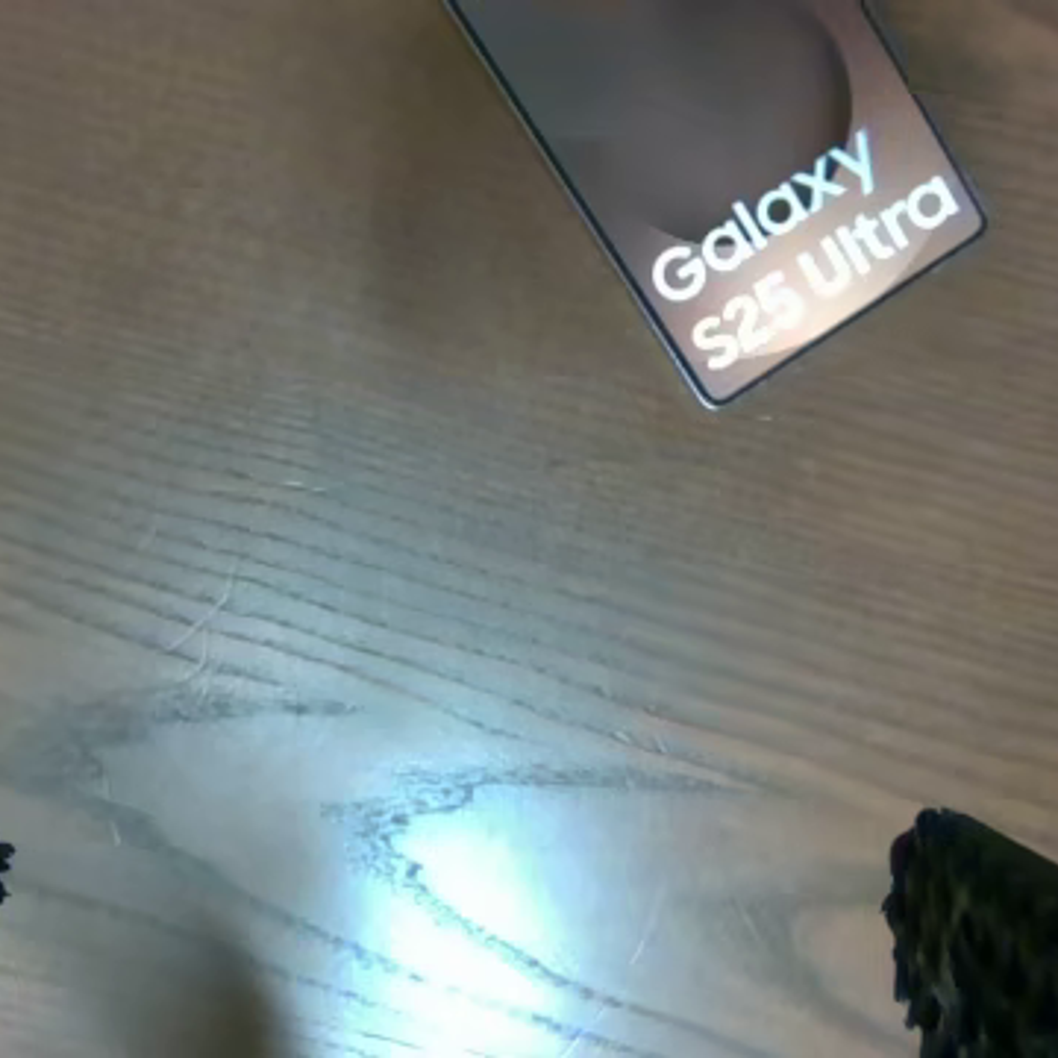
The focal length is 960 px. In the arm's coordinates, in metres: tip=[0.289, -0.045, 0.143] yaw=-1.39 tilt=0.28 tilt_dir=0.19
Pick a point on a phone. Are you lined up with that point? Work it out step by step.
Phone: at (736, 133)
Spot straight below the gripper: (443, 558)
Gap right in the picture: about 0.067 m
Gap up in the picture: about 0.103 m
Picture right, in the arm's axes = (cos(yaw), sin(yaw)) = (cos(-1.39), sin(-1.39)) = (0.180, -0.984)
Picture up, in the arm's axes = (-sin(yaw), cos(yaw)) = (0.984, 0.180)
Move = gap right * picture right + gap up * picture up = 0.067 * (0.180, -0.984) + 0.103 * (0.984, 0.180) = (0.113, -0.047) m
Goal = tip + move = (0.289, -0.045) + (0.113, -0.047) = (0.402, -0.092) m
Length of the move = sqrt(0.113^2 + (-0.047)^2) = 0.122 m
Lined up (within 0.02 m)? 0.122 >= 0.02, so no
